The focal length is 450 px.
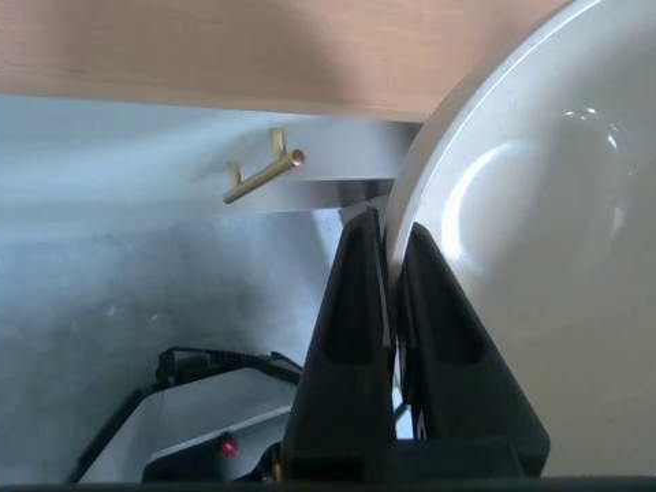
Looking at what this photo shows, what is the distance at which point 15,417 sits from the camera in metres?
0.780

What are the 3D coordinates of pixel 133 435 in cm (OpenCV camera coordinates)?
(-28.8, 27.9, 66.4)

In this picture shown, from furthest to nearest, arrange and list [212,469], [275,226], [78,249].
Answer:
[275,226], [78,249], [212,469]

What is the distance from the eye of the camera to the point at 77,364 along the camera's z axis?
832mm

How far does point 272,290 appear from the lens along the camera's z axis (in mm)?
1042

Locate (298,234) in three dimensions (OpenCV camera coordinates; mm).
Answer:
(-74, -28, 1088)

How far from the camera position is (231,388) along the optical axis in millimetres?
748

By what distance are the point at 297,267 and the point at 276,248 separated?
0.070 meters

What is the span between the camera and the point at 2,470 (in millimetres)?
764

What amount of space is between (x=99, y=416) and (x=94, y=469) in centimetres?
20.7

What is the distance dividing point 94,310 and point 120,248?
126mm

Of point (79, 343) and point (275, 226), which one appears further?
point (275, 226)

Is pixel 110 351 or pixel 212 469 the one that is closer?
pixel 212 469

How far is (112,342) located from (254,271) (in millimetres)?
316

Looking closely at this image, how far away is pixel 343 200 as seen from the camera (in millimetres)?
996

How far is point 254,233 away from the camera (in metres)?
1.027

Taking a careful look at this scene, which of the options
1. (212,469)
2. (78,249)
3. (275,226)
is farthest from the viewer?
(275,226)

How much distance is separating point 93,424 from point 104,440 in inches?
7.45

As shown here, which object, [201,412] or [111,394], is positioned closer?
[201,412]

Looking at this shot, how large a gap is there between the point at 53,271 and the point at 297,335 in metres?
0.511

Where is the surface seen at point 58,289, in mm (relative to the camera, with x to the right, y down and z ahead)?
(-486, 78, 820)

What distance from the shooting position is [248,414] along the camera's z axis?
75.4 centimetres

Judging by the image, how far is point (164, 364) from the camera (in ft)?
2.409
